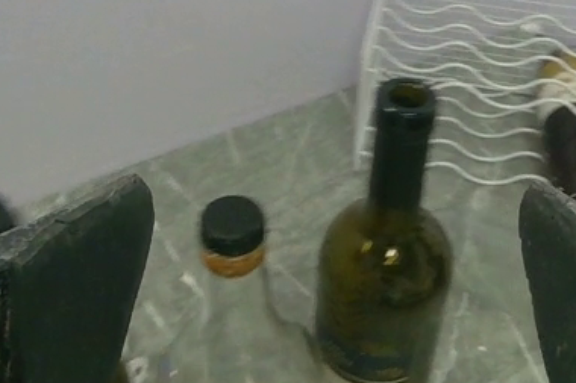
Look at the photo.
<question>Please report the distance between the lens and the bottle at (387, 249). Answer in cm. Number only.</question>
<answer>32.8</answer>
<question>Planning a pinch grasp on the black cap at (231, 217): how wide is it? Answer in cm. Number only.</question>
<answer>2.6</answer>
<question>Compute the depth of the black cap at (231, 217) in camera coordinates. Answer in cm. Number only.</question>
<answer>27.5</answer>
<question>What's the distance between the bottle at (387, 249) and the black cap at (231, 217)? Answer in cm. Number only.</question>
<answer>8.9</answer>
